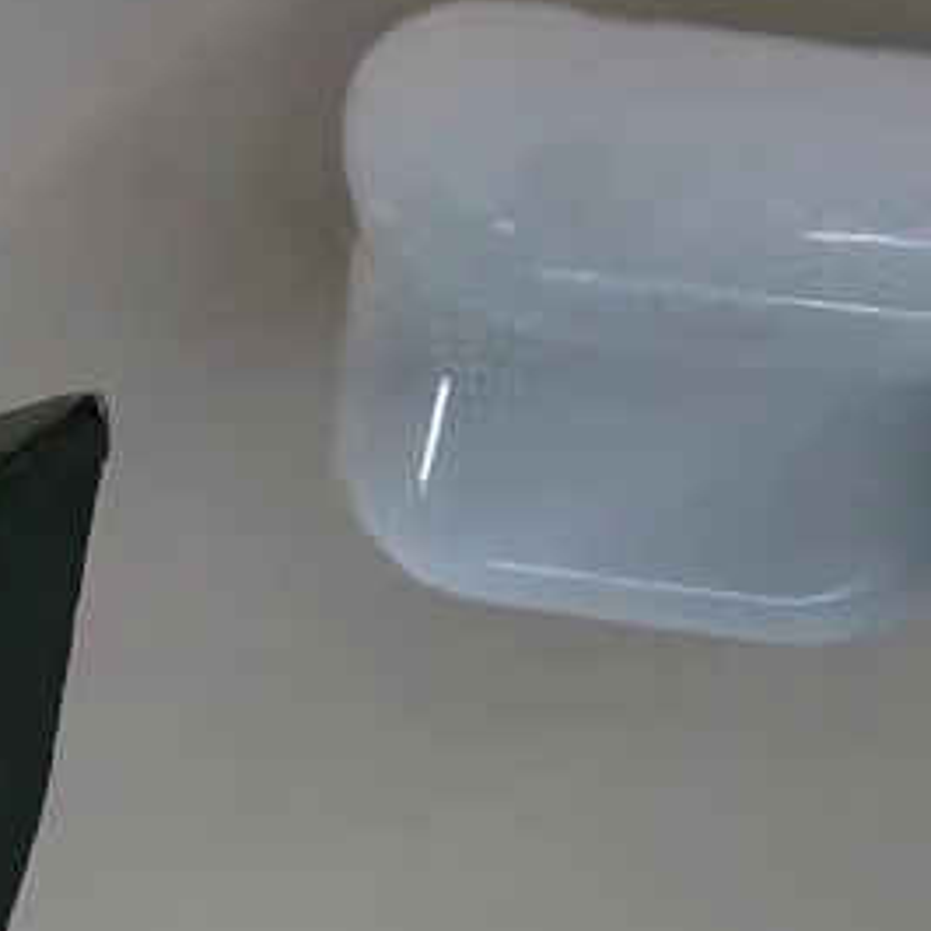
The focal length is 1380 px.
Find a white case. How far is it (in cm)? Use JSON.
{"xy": [736, 320], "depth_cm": 8.8}
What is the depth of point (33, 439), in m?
0.088
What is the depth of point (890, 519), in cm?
9.8
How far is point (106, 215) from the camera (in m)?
0.111
